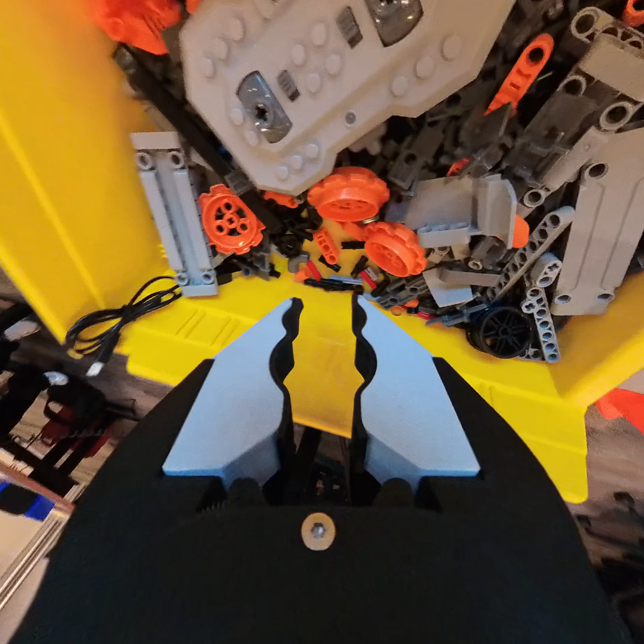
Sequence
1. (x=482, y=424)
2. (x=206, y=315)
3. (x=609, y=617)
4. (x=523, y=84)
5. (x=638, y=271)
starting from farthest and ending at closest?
(x=206, y=315)
(x=638, y=271)
(x=523, y=84)
(x=482, y=424)
(x=609, y=617)

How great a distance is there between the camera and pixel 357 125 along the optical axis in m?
0.11

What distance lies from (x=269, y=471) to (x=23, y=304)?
7.721 ft

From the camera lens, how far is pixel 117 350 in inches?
6.76

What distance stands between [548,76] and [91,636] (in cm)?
18.4

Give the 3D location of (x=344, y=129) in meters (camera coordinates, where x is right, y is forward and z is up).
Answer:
(0.008, 0.108, 0.070)

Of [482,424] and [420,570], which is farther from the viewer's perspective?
[482,424]

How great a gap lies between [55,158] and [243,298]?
0.361ft

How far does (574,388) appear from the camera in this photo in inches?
6.34

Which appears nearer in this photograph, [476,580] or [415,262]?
[476,580]

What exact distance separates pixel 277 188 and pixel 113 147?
0.09 m

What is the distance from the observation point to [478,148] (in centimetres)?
11.2

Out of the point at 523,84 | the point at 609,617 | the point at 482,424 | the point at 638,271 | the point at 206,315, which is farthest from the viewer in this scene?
the point at 206,315

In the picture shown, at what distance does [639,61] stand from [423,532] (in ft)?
0.44

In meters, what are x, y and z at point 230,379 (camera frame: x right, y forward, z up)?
(-0.027, 0.087, -0.017)

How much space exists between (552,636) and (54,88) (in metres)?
0.21

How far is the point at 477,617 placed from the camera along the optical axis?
40 mm

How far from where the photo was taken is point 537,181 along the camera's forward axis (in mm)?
111

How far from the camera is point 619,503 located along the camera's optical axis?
4.840 feet

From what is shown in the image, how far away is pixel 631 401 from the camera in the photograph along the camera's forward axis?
888 millimetres

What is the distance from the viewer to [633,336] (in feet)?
0.44

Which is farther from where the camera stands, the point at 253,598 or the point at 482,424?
the point at 482,424

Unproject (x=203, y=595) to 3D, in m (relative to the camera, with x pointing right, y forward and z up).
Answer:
(-0.017, 0.043, -0.040)
